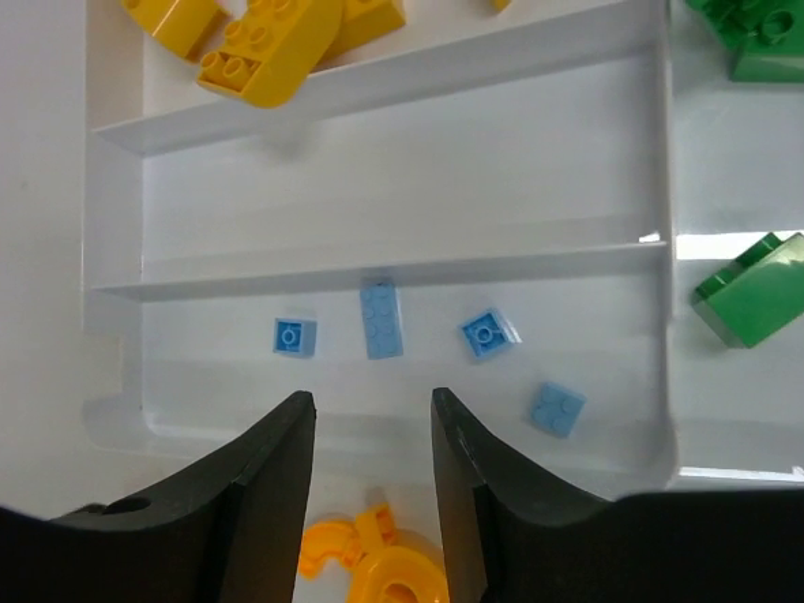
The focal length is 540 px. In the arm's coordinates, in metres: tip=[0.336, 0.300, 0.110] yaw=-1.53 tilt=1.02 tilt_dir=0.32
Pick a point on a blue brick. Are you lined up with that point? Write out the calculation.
Blue brick: at (380, 313)
Where the gripper would land if lowered vertically: (459, 393)
Error right in the image ≈ -0.033 m
Error up in the image ≈ 0.034 m
Image right, in the arm's axes = (cos(yaw), sin(yaw)) = (cos(-1.53), sin(-1.53)) = (0.041, -0.999)
Image up, in the arm's axes = (-sin(yaw), cos(yaw)) = (0.999, 0.041)
Move = error right · image right + error up · image up = -0.033 · (0.041, -0.999) + 0.034 · (0.999, 0.041) = (0.033, 0.034) m
New position = tip + move = (0.336, 0.300) + (0.033, 0.034) = (0.369, 0.334) m
Length of the move = √(0.033² + 0.034²) = 0.047 m
Lined up (within 0.02 m)? 0.047 ≥ 0.02, so no
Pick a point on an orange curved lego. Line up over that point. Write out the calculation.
Orange curved lego: at (335, 539)
Where the gripper would land if lowered vertically: (459, 393)
Error right in the image ≈ -0.059 m
Error up in the image ≈ -0.066 m
Image right, in the arm's axes = (cos(yaw), sin(yaw)) = (cos(-1.53), sin(-1.53)) = (0.041, -0.999)
Image up, in the arm's axes = (-sin(yaw), cos(yaw)) = (0.999, 0.041)
Move = error right · image right + error up · image up = -0.059 · (0.041, -0.999) + (-0.066) · (0.999, 0.041) = (-0.068, 0.056) m
New position = tip + move = (0.336, 0.300) + (-0.068, 0.056) = (0.268, 0.356) m
Length of the move = √((-0.068)² + 0.056²) = 0.088 m
Already lined up (within 0.02 m)? 0.088 ≥ 0.02, so no
